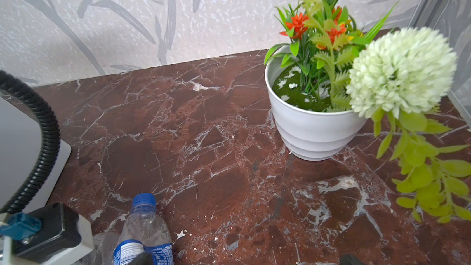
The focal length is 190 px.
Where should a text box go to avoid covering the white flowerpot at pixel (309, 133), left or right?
Left
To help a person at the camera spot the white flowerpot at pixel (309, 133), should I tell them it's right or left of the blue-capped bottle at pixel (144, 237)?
Right
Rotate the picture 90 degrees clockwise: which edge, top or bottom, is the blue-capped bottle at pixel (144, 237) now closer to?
Top
